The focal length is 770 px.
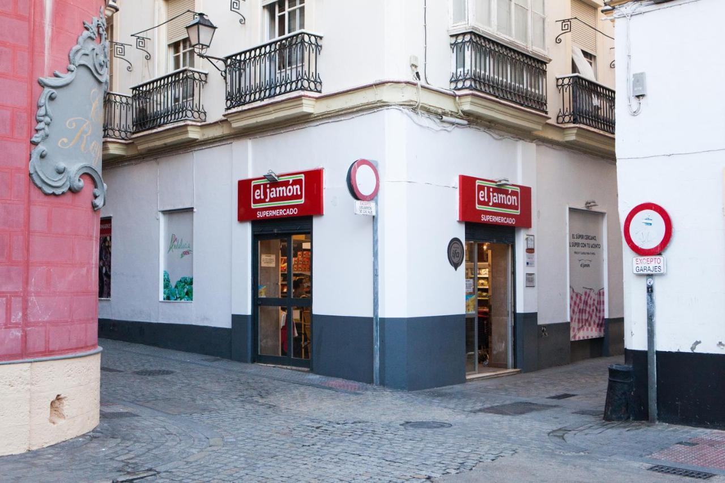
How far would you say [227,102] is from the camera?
14.0 meters

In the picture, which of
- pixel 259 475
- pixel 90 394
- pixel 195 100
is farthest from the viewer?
pixel 195 100

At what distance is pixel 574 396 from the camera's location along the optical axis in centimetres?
1149

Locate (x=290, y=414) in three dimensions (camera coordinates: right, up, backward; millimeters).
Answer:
(-910, -2184, -9672)

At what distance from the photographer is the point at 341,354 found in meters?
12.4

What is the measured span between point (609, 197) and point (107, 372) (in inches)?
431

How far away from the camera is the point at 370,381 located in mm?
11984

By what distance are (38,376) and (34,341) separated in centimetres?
36

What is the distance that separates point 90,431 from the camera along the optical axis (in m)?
8.33

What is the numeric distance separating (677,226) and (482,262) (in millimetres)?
5305

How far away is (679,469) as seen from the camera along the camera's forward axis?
7082 millimetres

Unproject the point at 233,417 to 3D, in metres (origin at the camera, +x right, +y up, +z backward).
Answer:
(-1.60, -2.16, -9.46)

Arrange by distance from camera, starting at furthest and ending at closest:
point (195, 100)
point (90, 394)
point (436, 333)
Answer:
point (195, 100)
point (436, 333)
point (90, 394)

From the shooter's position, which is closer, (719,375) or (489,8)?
(719,375)

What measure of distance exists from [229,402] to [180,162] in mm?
6753

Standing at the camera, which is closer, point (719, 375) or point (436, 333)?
point (719, 375)

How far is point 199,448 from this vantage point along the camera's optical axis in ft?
25.8

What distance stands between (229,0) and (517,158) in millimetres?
6170

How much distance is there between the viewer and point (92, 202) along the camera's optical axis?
8430 millimetres

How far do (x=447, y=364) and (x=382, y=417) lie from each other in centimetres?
298

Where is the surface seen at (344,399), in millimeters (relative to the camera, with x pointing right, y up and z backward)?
(-250, -2214, -10750)

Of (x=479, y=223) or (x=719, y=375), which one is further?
(x=479, y=223)

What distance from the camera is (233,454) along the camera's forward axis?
299 inches
